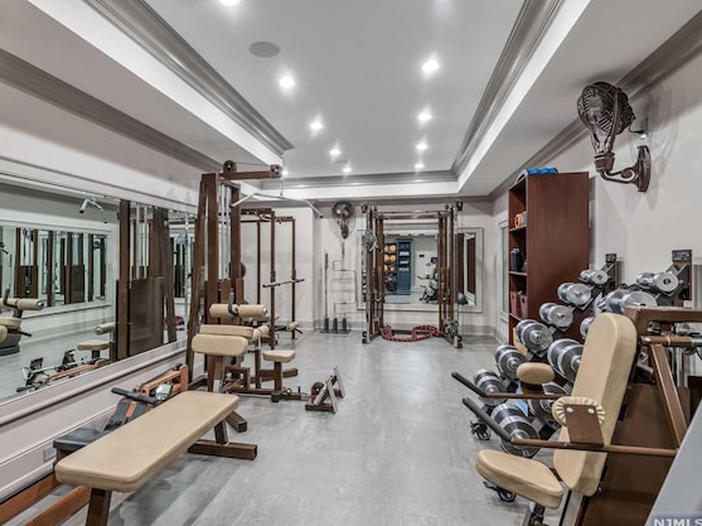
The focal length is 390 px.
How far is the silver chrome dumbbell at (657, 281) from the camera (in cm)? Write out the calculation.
Edge pixels: (635, 282), (680, 282)
Physical span ≈ 24.5 cm
Span in pixels = 680 − 635 = 45 px
Distance = focal length × physical span ÷ span in pixels = 390 × 24.5 ÷ 45 = 212.3 cm
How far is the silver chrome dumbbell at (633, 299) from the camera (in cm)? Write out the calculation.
Edge pixels: (604, 307), (654, 297)
Physical span ≈ 28.5 cm
Span in pixels = √((654 − 604)² + (307 − 297)²) = 51 px
Distance = focal length × physical span ÷ span in pixels = 390 × 28.5 ÷ 51 = 217.9 cm
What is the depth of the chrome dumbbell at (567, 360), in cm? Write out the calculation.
Edge pixels: (574, 339), (562, 378)
Physical span ≈ 25.7 cm
Span in pixels = √((574 − 562)² + (378 − 339)²) = 41 px
Distance = focal length × physical span ÷ span in pixels = 390 × 25.7 ÷ 41 = 244.5 cm
